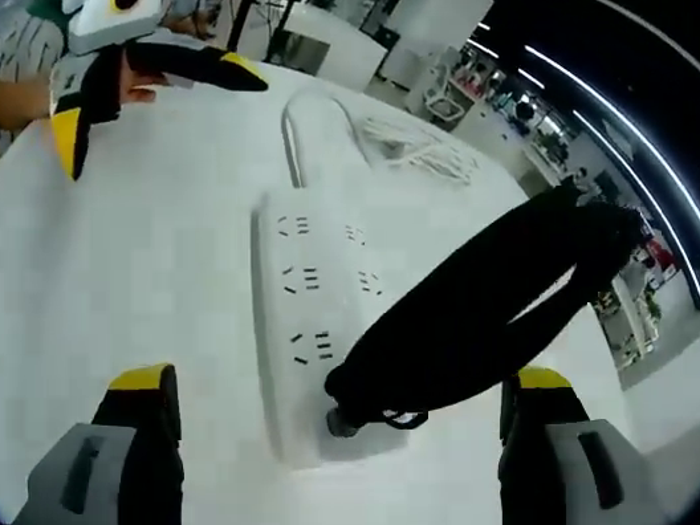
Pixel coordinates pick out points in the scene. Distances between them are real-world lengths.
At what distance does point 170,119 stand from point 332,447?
35.6 cm

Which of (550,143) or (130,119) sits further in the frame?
(550,143)

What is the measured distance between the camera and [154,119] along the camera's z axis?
23.9cm

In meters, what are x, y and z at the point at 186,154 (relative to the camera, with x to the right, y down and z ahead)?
(-0.165, -0.108, 0.234)

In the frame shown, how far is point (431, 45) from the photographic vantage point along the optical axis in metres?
3.19

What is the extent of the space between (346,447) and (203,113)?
1.233 feet

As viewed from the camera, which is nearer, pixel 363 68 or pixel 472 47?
pixel 363 68

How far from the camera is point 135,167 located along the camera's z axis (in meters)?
0.20

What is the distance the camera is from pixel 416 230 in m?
0.33

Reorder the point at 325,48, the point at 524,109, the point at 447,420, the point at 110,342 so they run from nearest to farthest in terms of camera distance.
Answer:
the point at 110,342 → the point at 447,420 → the point at 325,48 → the point at 524,109

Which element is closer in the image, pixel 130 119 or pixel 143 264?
pixel 143 264

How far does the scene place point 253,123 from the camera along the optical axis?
0.31 m

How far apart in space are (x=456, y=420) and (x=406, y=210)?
250 mm

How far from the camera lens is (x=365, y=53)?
1608 mm

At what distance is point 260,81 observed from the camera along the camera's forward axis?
7.16 inches

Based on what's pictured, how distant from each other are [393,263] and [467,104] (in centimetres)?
312.5

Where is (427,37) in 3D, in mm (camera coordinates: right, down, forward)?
(1208, -3344, 3094)

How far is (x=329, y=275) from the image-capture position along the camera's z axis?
19.1cm

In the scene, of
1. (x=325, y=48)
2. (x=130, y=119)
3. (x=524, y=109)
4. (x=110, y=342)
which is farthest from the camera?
(x=524, y=109)

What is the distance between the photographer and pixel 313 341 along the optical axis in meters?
0.16

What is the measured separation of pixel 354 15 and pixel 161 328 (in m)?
5.82

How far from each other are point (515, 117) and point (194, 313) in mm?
4330

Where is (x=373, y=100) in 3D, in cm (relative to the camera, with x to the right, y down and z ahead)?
(5.9, -39.2, 59.8)
